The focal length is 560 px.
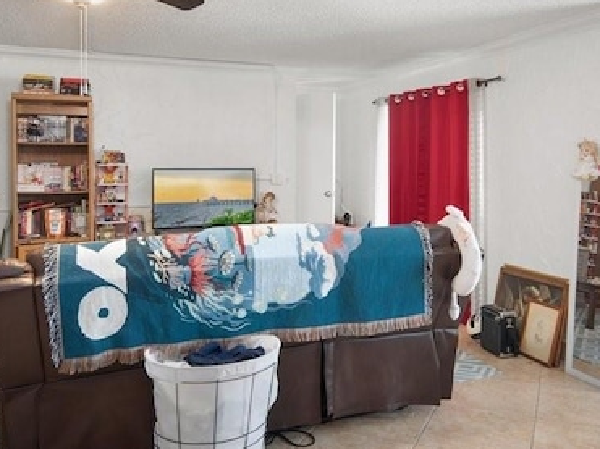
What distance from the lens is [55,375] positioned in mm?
2213

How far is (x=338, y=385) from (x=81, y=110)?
3.52 meters

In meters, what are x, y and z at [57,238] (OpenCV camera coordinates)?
(-1.99, 0.12, 4.85)

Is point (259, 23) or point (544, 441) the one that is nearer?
point (544, 441)

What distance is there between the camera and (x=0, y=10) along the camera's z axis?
153 inches

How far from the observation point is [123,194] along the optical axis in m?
5.15

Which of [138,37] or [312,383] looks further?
[138,37]

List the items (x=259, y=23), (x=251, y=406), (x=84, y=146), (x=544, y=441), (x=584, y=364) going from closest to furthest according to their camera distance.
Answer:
(x=251, y=406) < (x=544, y=441) < (x=584, y=364) < (x=259, y=23) < (x=84, y=146)

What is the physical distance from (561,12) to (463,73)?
130 centimetres

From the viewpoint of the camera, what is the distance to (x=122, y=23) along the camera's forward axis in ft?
13.4

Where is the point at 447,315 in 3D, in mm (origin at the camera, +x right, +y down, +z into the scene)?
(755, 468, 2786)

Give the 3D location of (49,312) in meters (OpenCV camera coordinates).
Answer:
(-0.92, 0.33, 2.17)

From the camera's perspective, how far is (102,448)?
7.56ft

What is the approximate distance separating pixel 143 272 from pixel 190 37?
2745mm

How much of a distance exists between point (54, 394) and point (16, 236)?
294 centimetres

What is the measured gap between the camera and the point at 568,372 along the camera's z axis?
3.44 metres

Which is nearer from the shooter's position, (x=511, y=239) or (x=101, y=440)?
(x=101, y=440)

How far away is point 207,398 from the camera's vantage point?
6.29 ft

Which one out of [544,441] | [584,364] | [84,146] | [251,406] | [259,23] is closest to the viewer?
[251,406]

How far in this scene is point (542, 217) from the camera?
3875mm

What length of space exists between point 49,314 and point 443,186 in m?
3.49

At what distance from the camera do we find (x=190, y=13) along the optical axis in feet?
12.5

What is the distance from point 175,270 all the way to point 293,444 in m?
0.99
